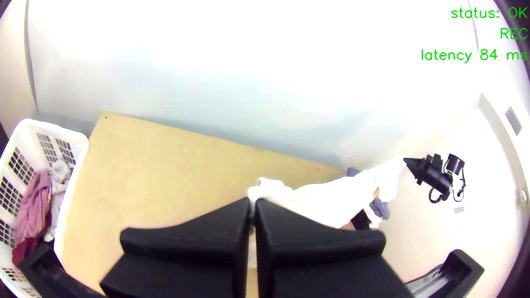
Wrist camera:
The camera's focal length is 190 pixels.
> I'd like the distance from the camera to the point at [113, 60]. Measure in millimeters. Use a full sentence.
The picture puts the point at [113, 60] at a depth of 377 mm.
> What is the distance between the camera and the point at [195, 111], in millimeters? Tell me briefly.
The depth at the point at [195, 111] is 589 mm.
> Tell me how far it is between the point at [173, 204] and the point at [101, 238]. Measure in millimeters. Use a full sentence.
Between the point at [173, 204] and the point at [101, 238], the distance is 219 mm.
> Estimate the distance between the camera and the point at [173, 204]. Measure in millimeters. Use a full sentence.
Along the camera's viewing axis, the point at [173, 204] is 461 mm out.
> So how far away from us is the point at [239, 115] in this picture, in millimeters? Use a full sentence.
The estimated depth of the point at [239, 115] from the camera is 636 mm.
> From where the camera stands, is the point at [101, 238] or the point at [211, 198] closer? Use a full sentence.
Looking at the point at [101, 238] and the point at [211, 198], what sits nearer the lens is the point at [101, 238].
